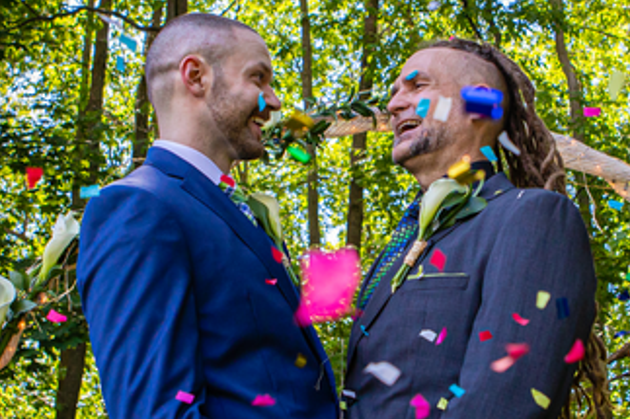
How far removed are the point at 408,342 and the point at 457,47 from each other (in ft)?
2.93

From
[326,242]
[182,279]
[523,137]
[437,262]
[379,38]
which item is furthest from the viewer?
[326,242]

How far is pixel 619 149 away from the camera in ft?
35.9

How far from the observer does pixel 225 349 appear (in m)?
1.86

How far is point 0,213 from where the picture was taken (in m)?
9.58

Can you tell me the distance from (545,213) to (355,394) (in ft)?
1.84

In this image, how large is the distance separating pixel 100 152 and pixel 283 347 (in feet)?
22.0

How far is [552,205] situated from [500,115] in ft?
1.70

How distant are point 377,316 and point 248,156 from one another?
472 millimetres

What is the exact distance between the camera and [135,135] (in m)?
9.37

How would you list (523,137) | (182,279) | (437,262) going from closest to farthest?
(182,279)
(437,262)
(523,137)

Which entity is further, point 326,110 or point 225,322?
point 326,110

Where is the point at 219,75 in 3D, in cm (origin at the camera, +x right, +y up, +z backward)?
(-22, 31, -221)

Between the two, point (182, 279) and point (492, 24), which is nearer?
point (182, 279)

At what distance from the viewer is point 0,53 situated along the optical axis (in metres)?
7.91

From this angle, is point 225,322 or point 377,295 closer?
point 225,322

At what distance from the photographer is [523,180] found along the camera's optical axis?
2.65 m

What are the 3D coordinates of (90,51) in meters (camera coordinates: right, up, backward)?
(-3.22, 2.27, -13.99)

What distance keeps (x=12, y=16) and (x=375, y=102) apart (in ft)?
19.4

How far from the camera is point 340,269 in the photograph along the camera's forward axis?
9939mm

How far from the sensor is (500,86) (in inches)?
99.9

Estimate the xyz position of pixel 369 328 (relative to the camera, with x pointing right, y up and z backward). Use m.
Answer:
(0.12, -0.27, -2.17)

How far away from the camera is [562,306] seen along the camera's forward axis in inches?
73.8
